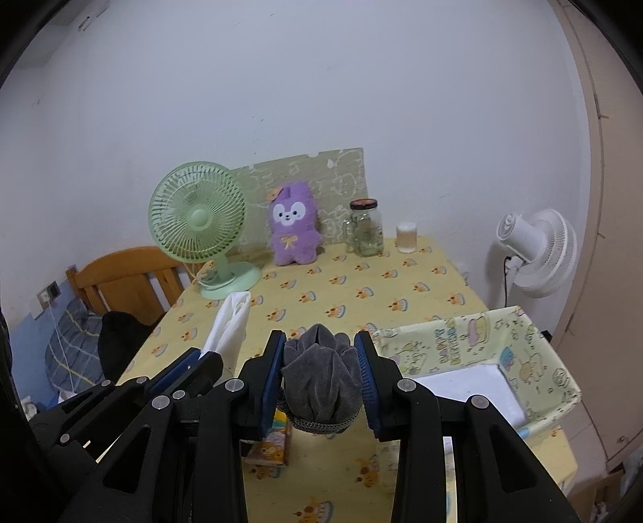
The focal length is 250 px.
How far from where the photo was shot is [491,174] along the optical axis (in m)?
0.60

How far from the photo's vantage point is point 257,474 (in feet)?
0.67

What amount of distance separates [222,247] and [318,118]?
0.42 metres

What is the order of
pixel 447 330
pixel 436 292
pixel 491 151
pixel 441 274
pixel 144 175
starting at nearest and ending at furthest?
pixel 447 330, pixel 436 292, pixel 441 274, pixel 491 151, pixel 144 175

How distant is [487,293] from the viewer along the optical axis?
2.651ft

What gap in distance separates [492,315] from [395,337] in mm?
123

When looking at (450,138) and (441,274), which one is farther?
(450,138)

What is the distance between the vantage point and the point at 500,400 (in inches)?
8.48

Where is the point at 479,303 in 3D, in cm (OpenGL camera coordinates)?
(30.1, -5.2, -39.5)

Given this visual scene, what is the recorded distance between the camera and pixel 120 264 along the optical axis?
0.77 m

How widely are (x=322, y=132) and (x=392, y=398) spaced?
67.5 cm

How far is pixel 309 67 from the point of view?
1.623 feet

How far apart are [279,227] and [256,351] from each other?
35.0 cm

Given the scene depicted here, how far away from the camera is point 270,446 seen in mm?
217

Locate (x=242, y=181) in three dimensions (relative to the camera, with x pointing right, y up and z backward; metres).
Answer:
(-0.226, 0.275, -0.663)

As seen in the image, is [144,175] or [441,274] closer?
[441,274]

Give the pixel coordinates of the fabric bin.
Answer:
(535,346)

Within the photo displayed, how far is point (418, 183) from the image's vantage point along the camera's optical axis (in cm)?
64.4
